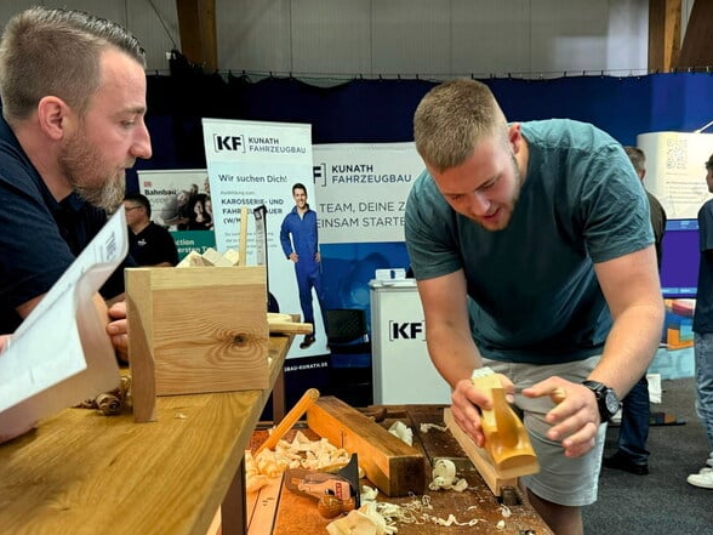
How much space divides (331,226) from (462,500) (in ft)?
14.1

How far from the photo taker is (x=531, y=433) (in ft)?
7.13

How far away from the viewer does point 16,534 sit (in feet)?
1.45

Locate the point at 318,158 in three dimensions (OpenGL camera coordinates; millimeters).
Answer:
(-362, 1026, -5818)

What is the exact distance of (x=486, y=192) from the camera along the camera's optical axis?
1609 mm

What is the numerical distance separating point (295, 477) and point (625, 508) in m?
2.32

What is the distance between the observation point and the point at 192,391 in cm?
95

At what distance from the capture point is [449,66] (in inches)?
259

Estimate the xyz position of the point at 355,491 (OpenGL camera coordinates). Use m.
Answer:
(0.00, -0.60, -1.66)

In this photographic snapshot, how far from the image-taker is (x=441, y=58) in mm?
6567

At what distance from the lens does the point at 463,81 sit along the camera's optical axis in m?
1.66

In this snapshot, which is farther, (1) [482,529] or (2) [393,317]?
(2) [393,317]

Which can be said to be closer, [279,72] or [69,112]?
[69,112]

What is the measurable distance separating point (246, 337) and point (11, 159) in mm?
532

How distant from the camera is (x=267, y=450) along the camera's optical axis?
210 cm

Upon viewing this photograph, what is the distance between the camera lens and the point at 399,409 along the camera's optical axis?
8.30 feet

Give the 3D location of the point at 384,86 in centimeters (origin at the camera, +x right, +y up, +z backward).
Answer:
(28, 177, -610)

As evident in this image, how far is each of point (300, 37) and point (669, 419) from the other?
4.90m

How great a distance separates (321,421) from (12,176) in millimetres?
1543

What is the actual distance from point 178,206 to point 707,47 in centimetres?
534

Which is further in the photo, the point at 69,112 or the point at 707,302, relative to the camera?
the point at 707,302

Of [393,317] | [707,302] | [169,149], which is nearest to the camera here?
[707,302]

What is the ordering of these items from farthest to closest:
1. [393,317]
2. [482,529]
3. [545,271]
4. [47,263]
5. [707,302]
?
1. [393,317]
2. [707,302]
3. [545,271]
4. [482,529]
5. [47,263]
